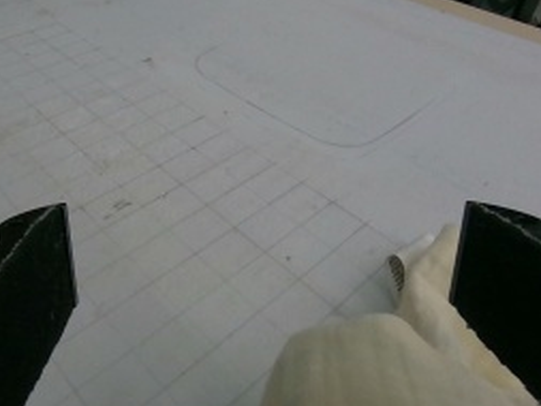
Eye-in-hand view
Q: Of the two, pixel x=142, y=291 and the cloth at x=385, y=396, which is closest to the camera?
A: The cloth at x=385, y=396
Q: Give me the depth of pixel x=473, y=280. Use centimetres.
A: 9.7 centimetres
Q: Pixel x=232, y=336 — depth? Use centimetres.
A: 17.6 centimetres
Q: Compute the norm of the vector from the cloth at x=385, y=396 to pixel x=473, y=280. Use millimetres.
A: 33 millimetres
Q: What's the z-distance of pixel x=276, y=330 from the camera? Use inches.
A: 7.1 inches
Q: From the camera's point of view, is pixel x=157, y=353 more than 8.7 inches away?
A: No
